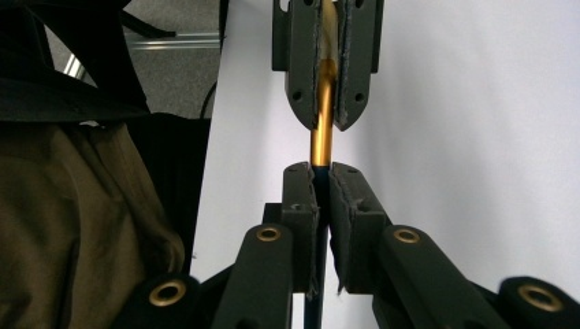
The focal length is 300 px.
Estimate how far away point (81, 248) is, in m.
0.265
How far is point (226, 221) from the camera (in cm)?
20.6
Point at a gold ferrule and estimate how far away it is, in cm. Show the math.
Position in the image: (320, 135)
Endpoints: (319, 165), (326, 60)
Apparent size = √((326 - 319)² + (165 - 60)²) = 105 px
Actual size ≈ 3.1 cm
Distance from the camera = focal length · actual size / apparent size = 300 · 3.1 / 105 = 8.9 cm
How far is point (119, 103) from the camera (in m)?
0.355
